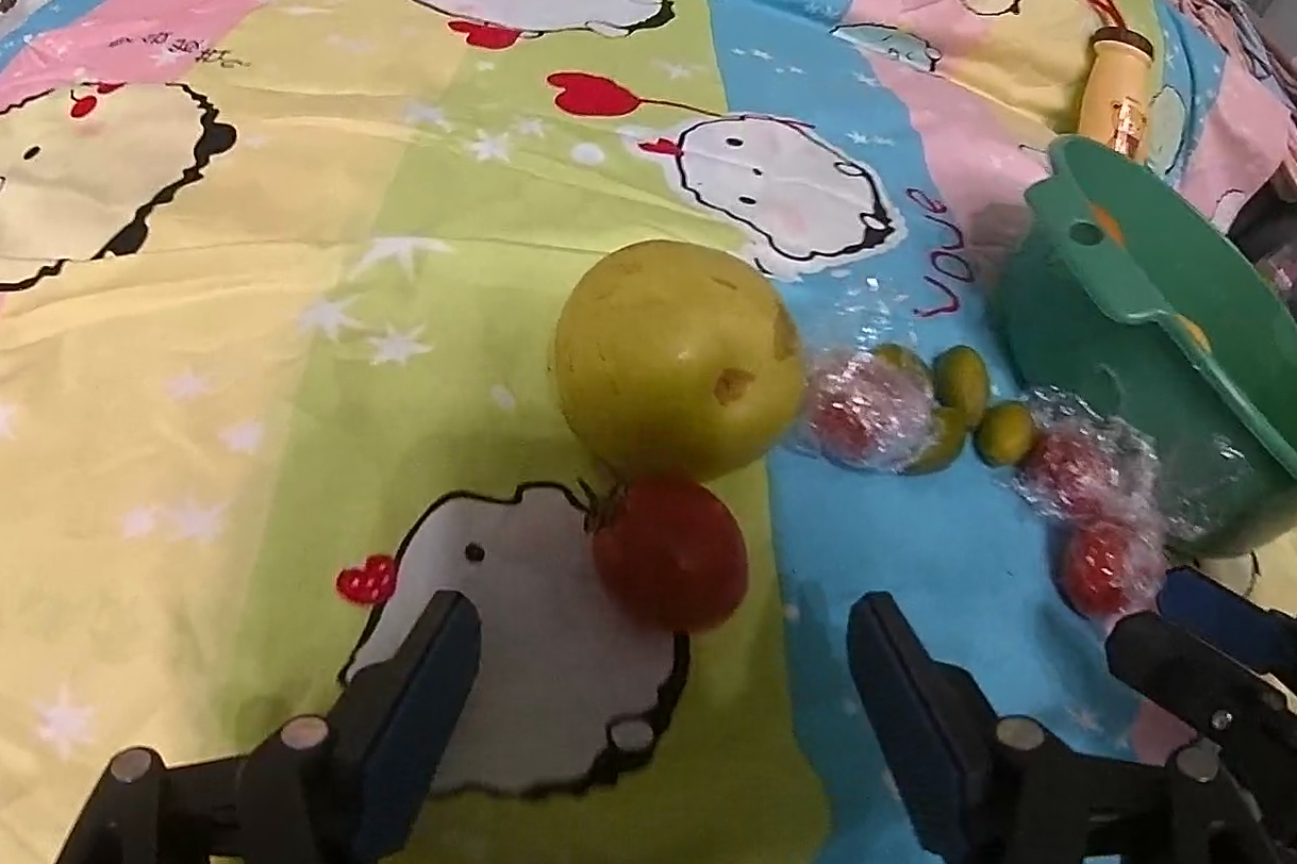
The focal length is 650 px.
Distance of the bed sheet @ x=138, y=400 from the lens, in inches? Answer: 4.8 inches
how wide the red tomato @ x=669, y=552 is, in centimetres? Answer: 3.2 centimetres
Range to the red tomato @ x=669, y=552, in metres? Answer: 0.122 metres
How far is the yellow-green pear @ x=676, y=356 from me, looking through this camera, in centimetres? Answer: 12.5 centimetres
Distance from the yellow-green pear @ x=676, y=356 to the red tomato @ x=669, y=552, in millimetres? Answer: 37 millimetres
